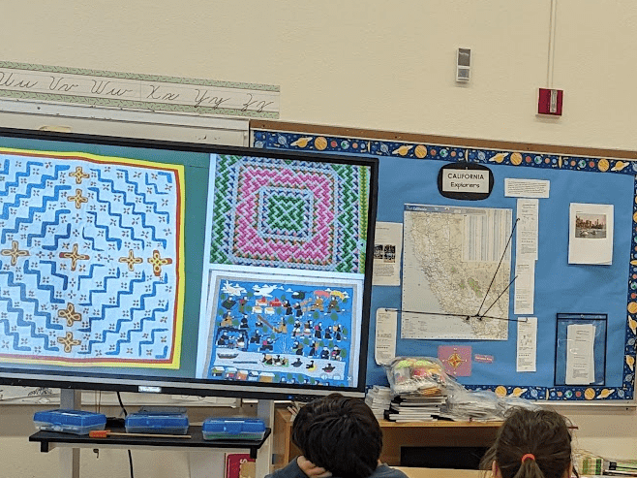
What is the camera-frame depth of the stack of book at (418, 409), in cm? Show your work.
Edges: (385, 411), (439, 411)
Physical size across the view ~ 22.7 cm
Apparent size = 439 - 385 = 54 px
Focal length ~ 1090 px
Distance from the camera = focal length * physical size / apparent size = 1090 * 22.7 / 54 = 458.2 cm
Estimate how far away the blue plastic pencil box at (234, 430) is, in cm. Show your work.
Edges: (202, 428), (266, 428)
Physical size across the view ~ 20.6 cm
Apparent size = 266 - 202 = 64 px
Distance from the camera = focal length * physical size / apparent size = 1090 * 20.6 / 64 = 350.8 cm
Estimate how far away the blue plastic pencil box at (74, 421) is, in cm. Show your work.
Edges: (33, 417), (105, 425)
Physical size across the view ~ 22.6 cm
Apparent size = sqrt((105 - 33)**2 + (425 - 417)**2) = 72 px
Distance from the camera = focal length * physical size / apparent size = 1090 * 22.6 / 72 = 342.1 cm
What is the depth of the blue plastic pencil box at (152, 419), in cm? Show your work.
Edges: (124, 420), (189, 421)
Physical size across the view ~ 20.4 cm
Apparent size = sqrt((189 - 124)**2 + (421 - 420)**2) = 65 px
Distance from the camera = focal length * physical size / apparent size = 1090 * 20.4 / 65 = 342.1 cm
